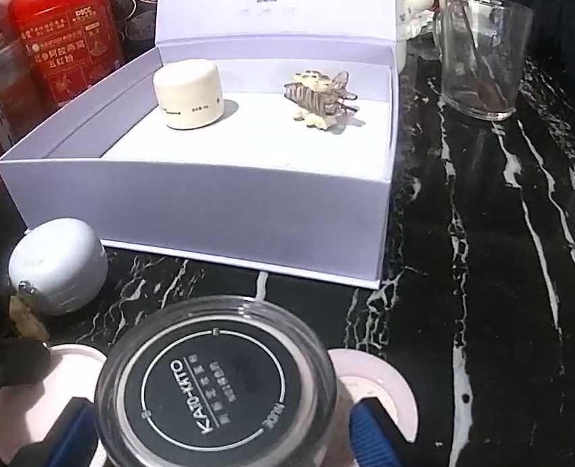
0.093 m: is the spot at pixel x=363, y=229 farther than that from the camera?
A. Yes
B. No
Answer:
A
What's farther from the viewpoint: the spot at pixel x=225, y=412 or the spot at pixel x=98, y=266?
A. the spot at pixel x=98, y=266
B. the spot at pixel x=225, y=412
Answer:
A
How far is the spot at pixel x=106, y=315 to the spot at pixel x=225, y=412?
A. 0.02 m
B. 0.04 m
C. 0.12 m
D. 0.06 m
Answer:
C
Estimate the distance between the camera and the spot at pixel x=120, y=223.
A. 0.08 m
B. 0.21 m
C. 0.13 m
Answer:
B
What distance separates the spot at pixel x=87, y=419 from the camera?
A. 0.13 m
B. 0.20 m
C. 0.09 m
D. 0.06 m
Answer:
C
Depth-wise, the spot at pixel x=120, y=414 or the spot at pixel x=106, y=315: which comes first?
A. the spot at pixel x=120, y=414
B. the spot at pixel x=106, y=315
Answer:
A
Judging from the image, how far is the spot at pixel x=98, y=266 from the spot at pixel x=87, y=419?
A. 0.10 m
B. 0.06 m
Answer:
A
